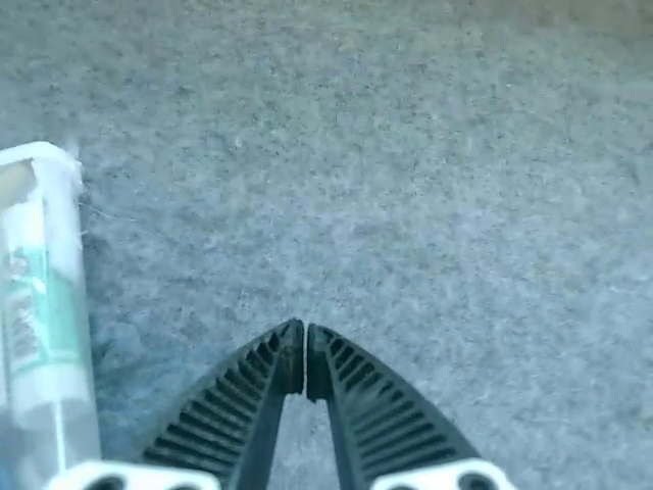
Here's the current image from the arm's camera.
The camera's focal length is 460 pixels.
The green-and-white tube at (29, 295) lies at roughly 145 millimetres from the camera.
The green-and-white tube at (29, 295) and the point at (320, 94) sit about 174 millimetres from each other.
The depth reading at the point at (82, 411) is 138 millimetres.
